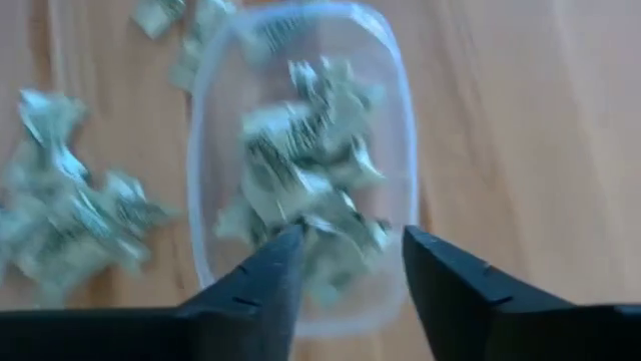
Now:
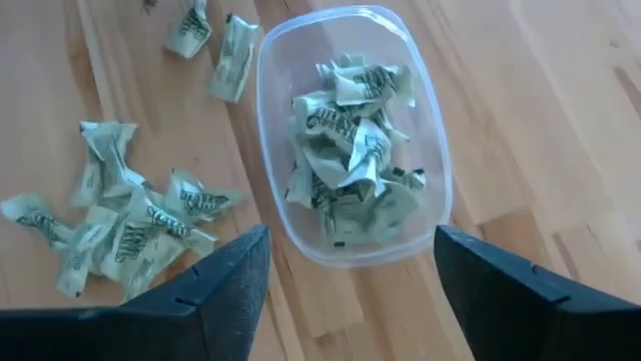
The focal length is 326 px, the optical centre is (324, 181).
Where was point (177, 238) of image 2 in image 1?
[102, 246]
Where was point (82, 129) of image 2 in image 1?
[22, 101]
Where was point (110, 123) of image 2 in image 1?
[55, 101]
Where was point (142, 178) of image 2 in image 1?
[82, 167]
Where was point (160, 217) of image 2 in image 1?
[86, 219]
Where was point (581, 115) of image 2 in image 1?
[610, 181]
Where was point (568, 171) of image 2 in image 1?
[574, 249]
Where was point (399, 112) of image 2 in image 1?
[380, 139]
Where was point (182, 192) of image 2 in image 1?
[117, 193]
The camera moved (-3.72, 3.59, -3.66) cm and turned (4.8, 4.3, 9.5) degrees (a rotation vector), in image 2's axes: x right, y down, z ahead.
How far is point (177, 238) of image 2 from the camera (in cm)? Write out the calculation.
In image 1: (102, 246)
Lens distortion: small
Corrected for the turn = (102, 246) rotated by (-4.8, -4.3, -9.5) degrees = (75, 321)
Shift in x = 75 - 177 = -102 px
Pixels from centre = 75 - 324 = -249 px
Depth = (focal length * move right - pixels from centre * move ahead) / shift = (326 * (-3.72) - (-249) * (-3.66)) / (-102) = (-1212.72 - 911.34) / (-102) = -2124.06 / (-102) = 20.8 cm
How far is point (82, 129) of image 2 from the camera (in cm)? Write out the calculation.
In image 1: (22, 101)
Lens distortion: small
Corrected for the turn = (22, 101) rotated by (-4.8, -4.3, -9.5) degrees = (-31, 180)
Shift in x = -31 - 82 = -113 px
Pixels from centre = -31 - 324 = -355 px
Depth = (focal length * move right - pixels from centre * move ahead) / shift = (326 * (-3.72) - (-355) * (-3.66)) / (-113) = (-1212.72 - 1299.3) / (-113) = -2512.02 / (-113) = 22.2 cm
